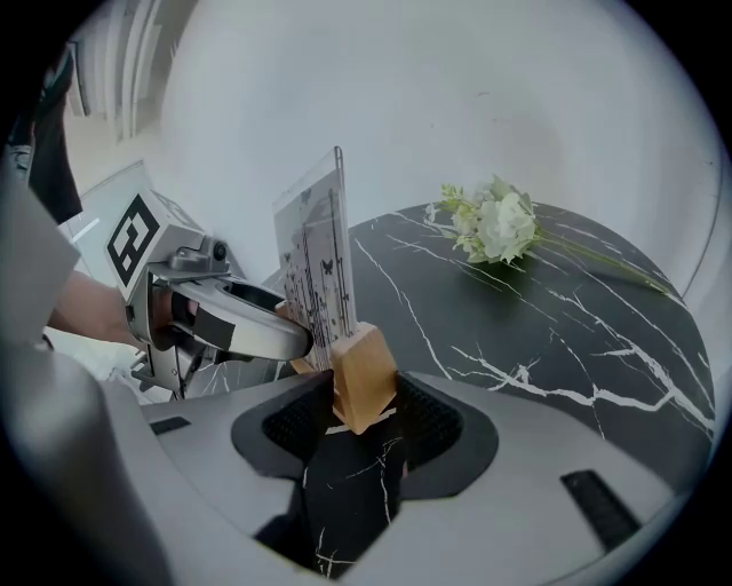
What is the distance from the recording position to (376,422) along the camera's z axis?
10.5 centimetres

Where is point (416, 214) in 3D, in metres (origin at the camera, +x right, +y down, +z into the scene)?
(0.144, -0.211, 0.449)

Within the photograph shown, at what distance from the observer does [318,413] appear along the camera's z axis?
8.9cm

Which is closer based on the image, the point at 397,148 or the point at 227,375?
the point at 227,375

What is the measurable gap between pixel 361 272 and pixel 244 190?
96.2cm

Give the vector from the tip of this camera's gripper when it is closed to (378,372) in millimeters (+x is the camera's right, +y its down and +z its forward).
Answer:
(14, -7, -17)

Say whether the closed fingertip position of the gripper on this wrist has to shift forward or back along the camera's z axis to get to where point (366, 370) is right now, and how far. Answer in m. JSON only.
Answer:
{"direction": "back", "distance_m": 0.020}

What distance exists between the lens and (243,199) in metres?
0.801

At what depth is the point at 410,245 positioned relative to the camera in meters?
0.306

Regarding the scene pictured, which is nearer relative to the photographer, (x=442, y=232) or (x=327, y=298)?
(x=327, y=298)

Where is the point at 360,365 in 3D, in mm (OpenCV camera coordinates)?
(-2, 39, 85)

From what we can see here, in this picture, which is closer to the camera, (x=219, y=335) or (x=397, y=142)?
(x=219, y=335)

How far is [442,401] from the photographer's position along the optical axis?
6.6 cm

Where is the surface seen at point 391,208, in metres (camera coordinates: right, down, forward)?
(0.092, -0.283, 0.566)

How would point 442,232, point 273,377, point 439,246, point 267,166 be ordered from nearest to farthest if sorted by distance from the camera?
point 273,377, point 439,246, point 442,232, point 267,166

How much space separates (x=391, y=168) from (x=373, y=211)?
0.162 meters

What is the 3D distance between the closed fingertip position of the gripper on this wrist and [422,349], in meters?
0.064

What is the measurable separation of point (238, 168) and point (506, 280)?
116.4 centimetres

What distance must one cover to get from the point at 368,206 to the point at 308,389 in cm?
63.1

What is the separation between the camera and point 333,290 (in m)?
0.085

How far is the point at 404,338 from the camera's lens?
6.11 inches

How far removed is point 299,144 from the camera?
0.530 metres

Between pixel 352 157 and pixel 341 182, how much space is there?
23.53 inches

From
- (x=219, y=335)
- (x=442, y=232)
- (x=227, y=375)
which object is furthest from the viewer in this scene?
(x=442, y=232)

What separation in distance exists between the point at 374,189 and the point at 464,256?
46.0 cm

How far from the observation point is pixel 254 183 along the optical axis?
0.707 metres

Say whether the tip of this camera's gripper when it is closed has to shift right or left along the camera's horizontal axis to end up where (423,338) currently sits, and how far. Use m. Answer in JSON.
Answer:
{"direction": "right", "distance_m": 0.059}
